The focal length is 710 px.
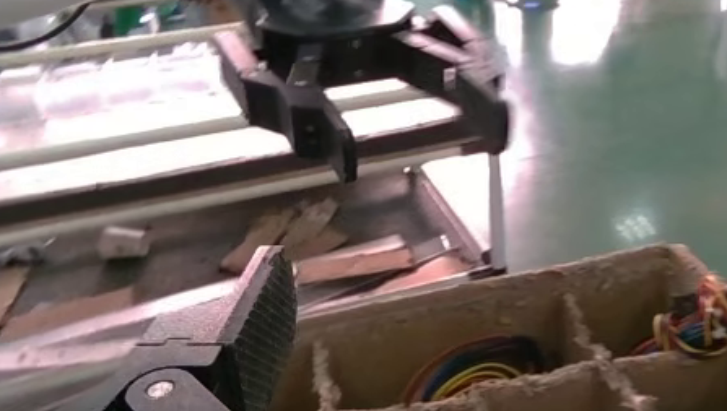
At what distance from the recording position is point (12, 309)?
5.270 feet

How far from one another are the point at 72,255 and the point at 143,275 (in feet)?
0.774

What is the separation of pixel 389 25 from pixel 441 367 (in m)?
0.232

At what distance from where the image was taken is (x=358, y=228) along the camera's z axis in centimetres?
172.3

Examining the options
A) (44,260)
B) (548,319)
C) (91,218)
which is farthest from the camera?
(44,260)

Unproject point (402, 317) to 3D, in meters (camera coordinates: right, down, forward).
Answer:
(0.030, 0.082, 0.519)

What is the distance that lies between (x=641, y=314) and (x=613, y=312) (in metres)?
0.024

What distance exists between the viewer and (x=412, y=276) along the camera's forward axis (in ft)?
4.929

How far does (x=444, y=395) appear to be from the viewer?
0.475m

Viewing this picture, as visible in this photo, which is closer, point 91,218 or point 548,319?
point 548,319

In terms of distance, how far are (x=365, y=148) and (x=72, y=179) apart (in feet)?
1.481

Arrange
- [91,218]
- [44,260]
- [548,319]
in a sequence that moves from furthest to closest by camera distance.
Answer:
[44,260] → [91,218] → [548,319]

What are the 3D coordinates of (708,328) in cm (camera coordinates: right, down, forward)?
(22.9, 8.2, 44.2)

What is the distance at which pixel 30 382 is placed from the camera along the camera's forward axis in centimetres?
131.0

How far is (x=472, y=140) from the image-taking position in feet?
4.035

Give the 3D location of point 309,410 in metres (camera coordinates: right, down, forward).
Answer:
(-0.037, 0.147, 0.516)

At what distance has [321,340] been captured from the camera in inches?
20.16

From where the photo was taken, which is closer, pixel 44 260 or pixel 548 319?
pixel 548 319

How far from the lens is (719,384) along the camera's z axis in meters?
0.446

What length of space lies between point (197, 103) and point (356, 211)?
533mm

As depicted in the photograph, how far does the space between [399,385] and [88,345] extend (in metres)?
1.050

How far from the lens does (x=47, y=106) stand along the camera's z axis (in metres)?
1.476
